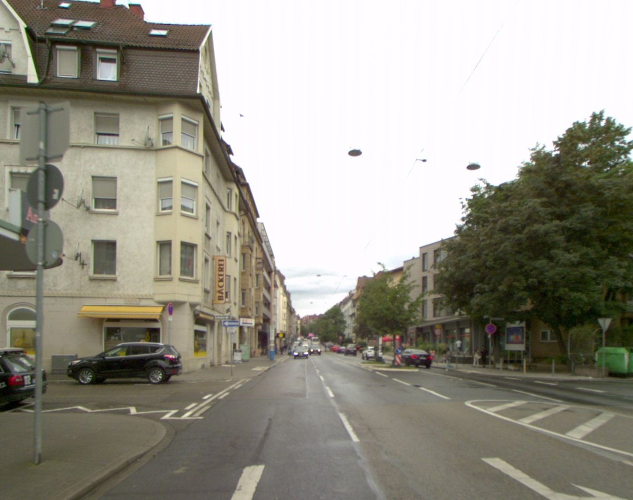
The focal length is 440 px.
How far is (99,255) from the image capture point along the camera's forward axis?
73.9 ft

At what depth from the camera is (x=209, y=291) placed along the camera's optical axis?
26056 millimetres

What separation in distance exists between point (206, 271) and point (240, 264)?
41.4 feet

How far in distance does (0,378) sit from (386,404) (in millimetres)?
9930

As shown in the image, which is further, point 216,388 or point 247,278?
point 247,278

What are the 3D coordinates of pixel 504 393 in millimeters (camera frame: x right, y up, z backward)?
(6416, -4894, -14441)

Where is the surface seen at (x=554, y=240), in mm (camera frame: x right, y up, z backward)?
(13169, 356, -25383)

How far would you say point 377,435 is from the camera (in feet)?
25.7

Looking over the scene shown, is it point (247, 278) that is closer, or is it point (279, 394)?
point (279, 394)

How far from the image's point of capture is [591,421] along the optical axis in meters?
9.28

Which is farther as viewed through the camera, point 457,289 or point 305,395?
point 457,289

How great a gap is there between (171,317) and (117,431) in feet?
40.3

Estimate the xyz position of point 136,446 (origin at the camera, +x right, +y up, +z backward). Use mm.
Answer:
(-3056, -3280, -6856)

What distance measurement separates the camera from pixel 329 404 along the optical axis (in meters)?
11.7

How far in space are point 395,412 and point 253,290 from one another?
108ft

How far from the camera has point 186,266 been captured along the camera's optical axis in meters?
22.6

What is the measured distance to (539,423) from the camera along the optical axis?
8687mm

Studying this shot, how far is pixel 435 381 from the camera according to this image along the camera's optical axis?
19405 mm

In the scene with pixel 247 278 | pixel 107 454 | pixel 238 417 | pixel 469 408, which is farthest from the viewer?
pixel 247 278

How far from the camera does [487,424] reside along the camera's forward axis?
8573 millimetres

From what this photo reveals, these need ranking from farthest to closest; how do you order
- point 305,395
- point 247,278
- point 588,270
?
point 247,278 → point 588,270 → point 305,395

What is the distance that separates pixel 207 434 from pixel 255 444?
135 centimetres

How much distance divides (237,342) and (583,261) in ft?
84.5
